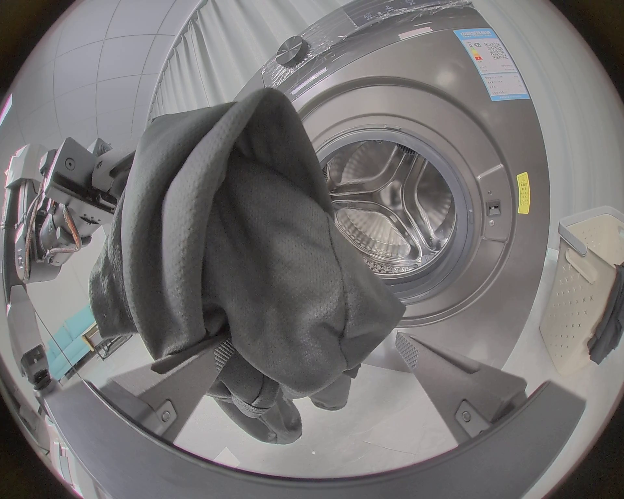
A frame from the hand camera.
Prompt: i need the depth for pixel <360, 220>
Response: roughly 58.9 cm

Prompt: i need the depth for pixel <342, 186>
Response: roughly 56.7 cm

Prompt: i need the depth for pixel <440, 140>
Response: roughly 16.4 cm

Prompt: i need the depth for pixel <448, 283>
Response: roughly 23.5 cm

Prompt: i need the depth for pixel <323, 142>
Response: roughly 25.0 cm

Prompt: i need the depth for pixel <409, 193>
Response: roughly 45.1 cm

